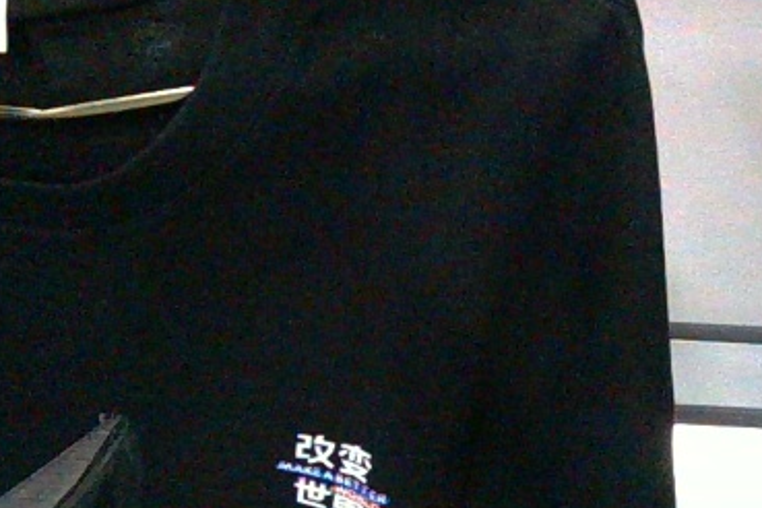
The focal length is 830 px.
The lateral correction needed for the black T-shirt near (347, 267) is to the left.
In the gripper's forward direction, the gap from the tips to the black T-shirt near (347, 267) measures 17 cm.
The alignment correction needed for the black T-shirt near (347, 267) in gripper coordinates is 2 cm left and 6 cm down.
